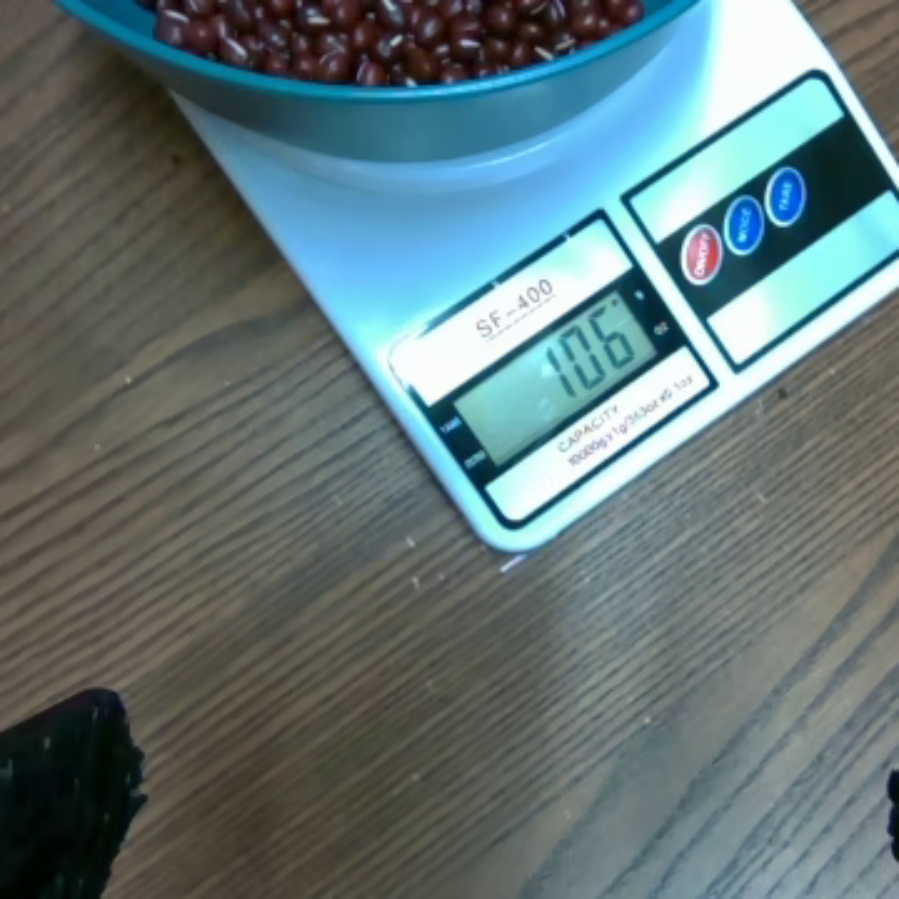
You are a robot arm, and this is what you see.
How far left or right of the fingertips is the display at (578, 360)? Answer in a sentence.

With respect to the gripper tips, the lateral displacement of the display at (578, 360) is 1.2 centimetres to the right.

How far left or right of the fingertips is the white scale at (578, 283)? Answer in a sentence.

With respect to the gripper tips, the lateral displacement of the white scale at (578, 283) is 1.1 centimetres to the right.

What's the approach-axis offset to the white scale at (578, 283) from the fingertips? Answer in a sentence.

The approach-axis offset between the TCP and the white scale at (578, 283) is 13.6 centimetres.

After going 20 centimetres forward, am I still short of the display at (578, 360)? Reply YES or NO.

NO

